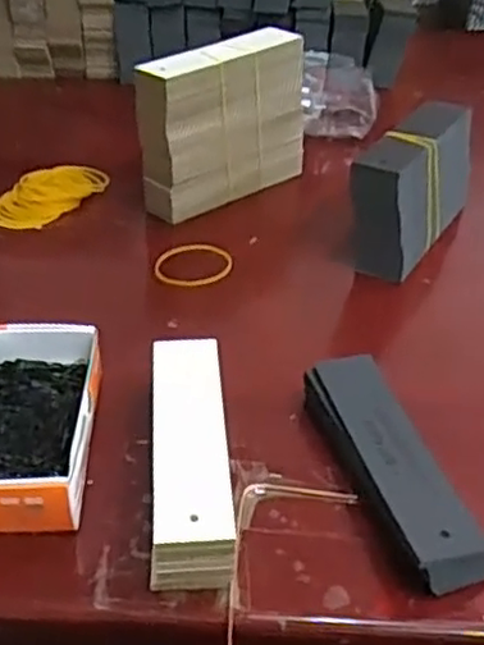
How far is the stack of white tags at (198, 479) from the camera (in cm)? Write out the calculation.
Edge pixels: (195, 339), (192, 590)
Real size ≈ 11.5 cm
Size in the image = √((195 - 192)² + (590 - 339)²) = 251 px
Focal length ≈ 800 px
Distance from the camera = focal length · real size / size in the image = 800 · 11.5 / 251 = 36.7 cm
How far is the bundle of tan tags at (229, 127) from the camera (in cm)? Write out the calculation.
Edge pixels: (300, 35), (148, 212)
Real size ≈ 16.7 cm
Size in the image = √((300 - 148)² + (212 - 35)²) = 233 px
Distance from the camera = focal length · real size / size in the image = 800 · 16.7 / 233 = 57.3 cm
